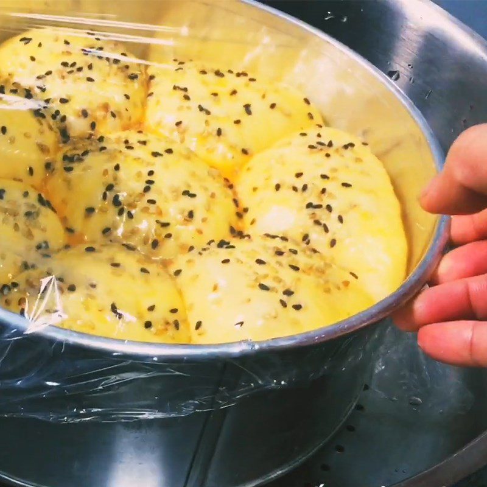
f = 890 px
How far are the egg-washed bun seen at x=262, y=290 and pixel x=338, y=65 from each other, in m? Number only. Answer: 0.154
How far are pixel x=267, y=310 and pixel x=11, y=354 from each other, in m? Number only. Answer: 0.100
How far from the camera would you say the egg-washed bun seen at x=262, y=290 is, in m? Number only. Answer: 0.365
